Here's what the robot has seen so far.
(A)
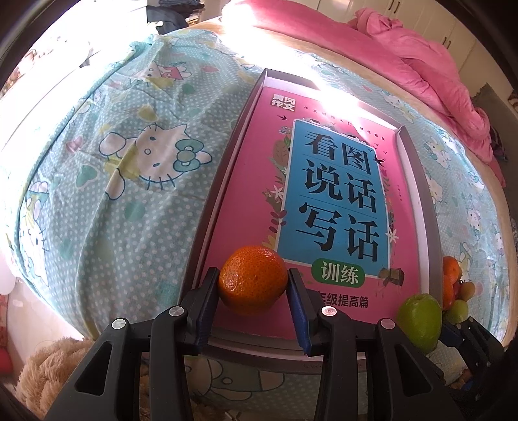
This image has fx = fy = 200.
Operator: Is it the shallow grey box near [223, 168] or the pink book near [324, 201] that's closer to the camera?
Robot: shallow grey box
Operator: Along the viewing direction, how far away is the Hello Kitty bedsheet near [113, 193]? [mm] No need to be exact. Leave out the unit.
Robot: 136
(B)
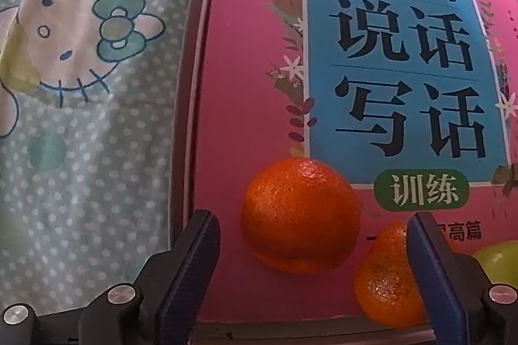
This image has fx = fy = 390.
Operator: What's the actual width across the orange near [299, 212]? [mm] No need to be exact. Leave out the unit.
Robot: 40
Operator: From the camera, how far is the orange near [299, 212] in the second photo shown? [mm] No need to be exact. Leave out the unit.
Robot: 118
